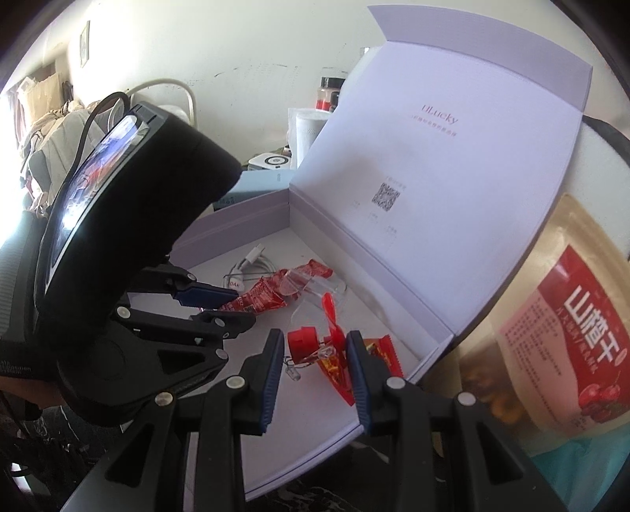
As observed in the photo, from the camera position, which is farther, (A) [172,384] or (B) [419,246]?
(B) [419,246]

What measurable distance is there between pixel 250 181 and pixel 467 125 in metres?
0.280

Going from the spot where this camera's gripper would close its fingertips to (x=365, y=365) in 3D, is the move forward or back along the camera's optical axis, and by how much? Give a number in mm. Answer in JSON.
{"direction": "back", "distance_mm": 42}

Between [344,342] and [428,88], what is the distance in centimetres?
21.7

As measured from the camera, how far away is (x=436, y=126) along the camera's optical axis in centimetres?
14.9

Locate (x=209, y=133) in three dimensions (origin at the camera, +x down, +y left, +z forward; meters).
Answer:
(-0.398, 0.296, 0.563)

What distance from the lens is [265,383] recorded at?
7.8cm

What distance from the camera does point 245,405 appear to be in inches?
2.74

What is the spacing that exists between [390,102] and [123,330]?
0.830ft

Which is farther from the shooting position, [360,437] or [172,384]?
[360,437]

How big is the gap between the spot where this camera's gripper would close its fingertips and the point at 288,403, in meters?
0.073

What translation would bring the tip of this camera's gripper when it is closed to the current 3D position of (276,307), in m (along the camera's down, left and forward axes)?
(-0.008, 0.032, 0.068)

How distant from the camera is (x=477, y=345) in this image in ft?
0.408

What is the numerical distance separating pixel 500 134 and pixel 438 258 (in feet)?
0.367

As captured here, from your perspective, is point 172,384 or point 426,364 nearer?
point 172,384

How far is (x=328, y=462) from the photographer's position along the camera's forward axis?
5.36 inches

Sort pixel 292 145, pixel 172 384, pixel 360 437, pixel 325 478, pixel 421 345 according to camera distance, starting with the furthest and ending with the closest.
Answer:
pixel 292 145 → pixel 421 345 → pixel 360 437 → pixel 325 478 → pixel 172 384

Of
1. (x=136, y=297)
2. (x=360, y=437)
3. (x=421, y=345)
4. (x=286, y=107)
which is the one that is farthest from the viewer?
(x=286, y=107)

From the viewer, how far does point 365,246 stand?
198 millimetres

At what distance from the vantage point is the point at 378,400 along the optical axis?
0.070m

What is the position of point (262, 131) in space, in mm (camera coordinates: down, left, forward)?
(-329, 119, 487)

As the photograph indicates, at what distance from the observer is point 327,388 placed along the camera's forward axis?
0.171m

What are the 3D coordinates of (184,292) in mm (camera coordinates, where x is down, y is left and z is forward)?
(13, 84, 141)

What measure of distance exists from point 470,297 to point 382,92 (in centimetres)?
19.8

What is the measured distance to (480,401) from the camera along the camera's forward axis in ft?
0.194

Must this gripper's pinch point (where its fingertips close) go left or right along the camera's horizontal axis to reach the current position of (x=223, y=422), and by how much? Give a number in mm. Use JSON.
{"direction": "left", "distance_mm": 27}

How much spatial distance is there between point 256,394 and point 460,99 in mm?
238
